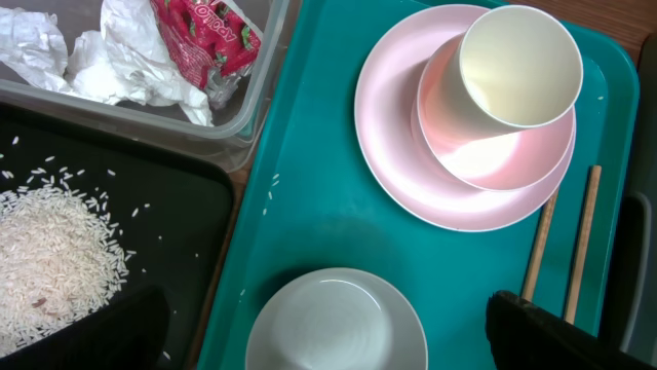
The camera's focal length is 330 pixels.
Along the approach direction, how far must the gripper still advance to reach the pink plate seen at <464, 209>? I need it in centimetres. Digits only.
16.5

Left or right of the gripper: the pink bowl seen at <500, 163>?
right

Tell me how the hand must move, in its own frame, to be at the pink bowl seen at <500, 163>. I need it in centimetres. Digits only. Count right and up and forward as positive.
(14.4, -3.4, 19.0)

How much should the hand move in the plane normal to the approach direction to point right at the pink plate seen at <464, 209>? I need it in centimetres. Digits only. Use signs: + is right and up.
(11.0, -6.4)

